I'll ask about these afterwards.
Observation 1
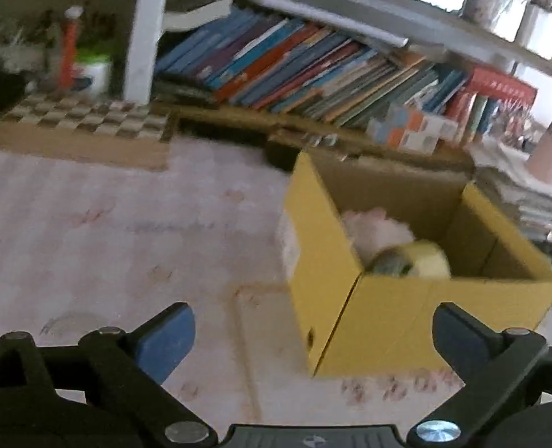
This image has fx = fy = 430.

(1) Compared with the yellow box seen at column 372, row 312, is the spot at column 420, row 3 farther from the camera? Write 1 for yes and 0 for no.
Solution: 1
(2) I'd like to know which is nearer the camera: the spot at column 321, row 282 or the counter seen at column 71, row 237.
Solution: The spot at column 321, row 282.
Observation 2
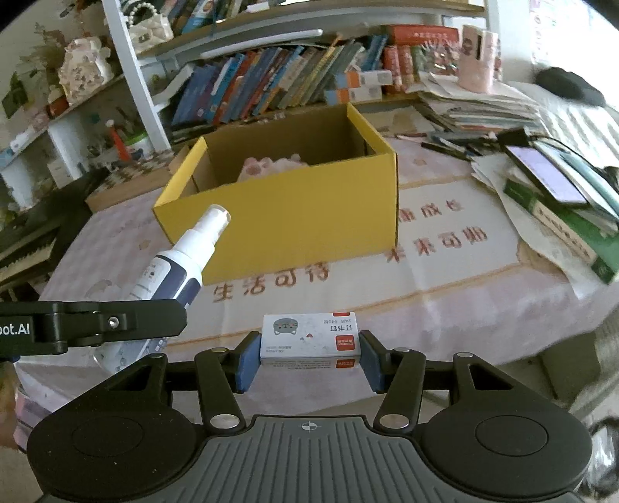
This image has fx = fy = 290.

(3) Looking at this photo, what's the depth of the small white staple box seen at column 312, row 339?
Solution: Around 130 mm.
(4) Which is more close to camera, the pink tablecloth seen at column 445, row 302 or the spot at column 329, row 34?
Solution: The pink tablecloth seen at column 445, row 302.
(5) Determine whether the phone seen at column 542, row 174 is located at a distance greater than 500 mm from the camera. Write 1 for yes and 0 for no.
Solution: 0
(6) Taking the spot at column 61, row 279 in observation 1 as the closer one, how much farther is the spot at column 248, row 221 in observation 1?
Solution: Around 165 mm.
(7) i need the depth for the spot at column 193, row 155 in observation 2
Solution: Around 344 mm.
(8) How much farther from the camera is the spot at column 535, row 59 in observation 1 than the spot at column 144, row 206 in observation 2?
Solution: 188 mm.
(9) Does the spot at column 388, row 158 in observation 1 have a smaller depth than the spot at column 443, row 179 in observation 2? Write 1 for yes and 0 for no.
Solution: 0
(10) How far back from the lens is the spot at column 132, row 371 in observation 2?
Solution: Around 69 mm.
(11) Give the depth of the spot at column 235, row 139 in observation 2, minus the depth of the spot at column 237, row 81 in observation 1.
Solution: -354 mm.
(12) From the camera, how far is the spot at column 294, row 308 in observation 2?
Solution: Around 278 mm.
